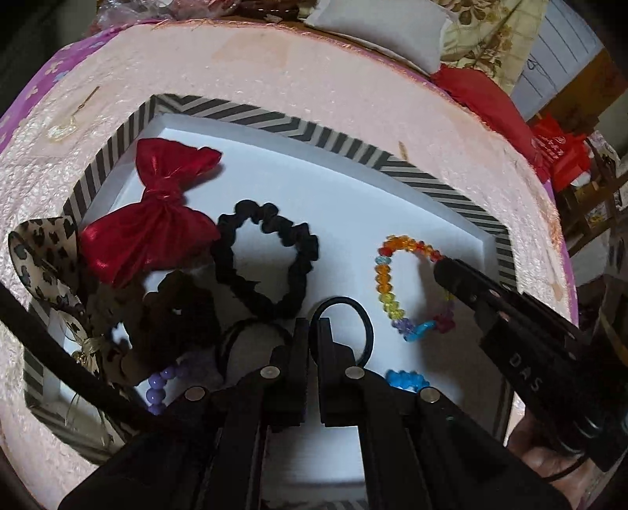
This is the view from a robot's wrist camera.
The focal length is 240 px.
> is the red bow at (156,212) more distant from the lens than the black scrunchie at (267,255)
No.
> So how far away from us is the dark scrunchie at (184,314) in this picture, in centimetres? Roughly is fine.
~10 centimetres.
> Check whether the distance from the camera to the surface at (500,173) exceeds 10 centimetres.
Yes.
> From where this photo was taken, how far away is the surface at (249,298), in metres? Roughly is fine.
~0.12 metres.
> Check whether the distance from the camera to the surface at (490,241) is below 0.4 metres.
Yes.
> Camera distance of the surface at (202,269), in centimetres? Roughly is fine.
~12 centimetres.
